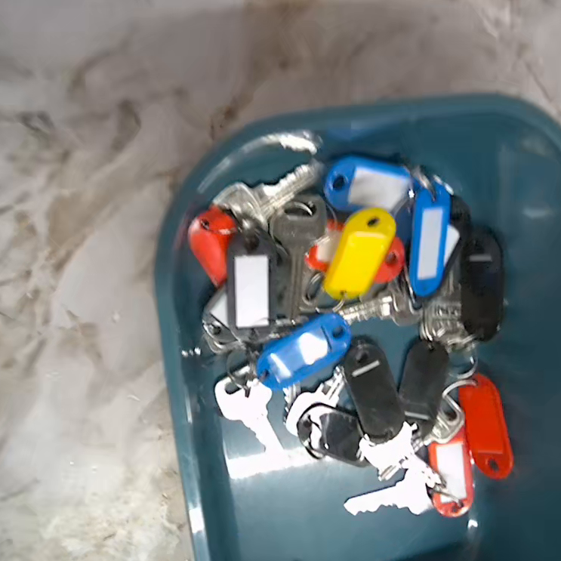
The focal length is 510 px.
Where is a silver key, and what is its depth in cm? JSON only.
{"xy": [241, 399], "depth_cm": 23.9}
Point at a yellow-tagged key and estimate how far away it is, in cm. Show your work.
Location: (366, 236)
Endpoints: (343, 299), (378, 207)
Size in the image = sqrt((378 - 343)^2 + (299 - 207)^2) = 98 px
Real size: about 4.2 cm
Distance from the camera = focal length * real size / size in the image = 510 * 4.2 / 98 = 21.9 cm
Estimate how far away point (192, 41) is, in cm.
21.1
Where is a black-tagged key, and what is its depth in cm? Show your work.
Location: (366, 365)
Endpoints: (355, 338), (389, 439)
Size in the image = sqrt((389 - 355)^2 + (439 - 338)^2) = 107 px
Real size: about 5.1 cm
Distance from the camera = focal length * real size / size in the image = 510 * 5.1 / 107 = 24.3 cm
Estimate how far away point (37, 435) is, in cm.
22.6
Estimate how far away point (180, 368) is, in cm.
16.8
